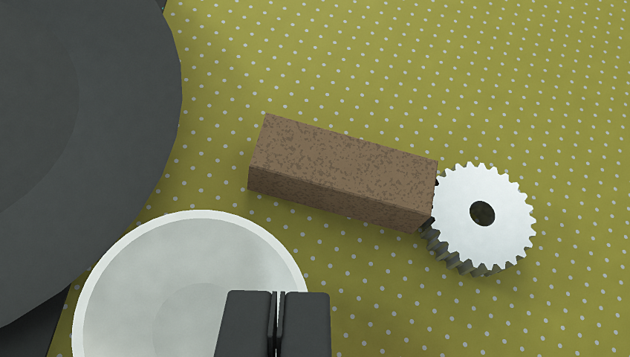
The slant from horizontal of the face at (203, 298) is 0°.
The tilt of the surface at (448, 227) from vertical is 90°.
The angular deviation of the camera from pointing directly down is 26°.
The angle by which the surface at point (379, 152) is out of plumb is 90°.
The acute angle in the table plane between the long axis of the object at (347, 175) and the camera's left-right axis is 13°.
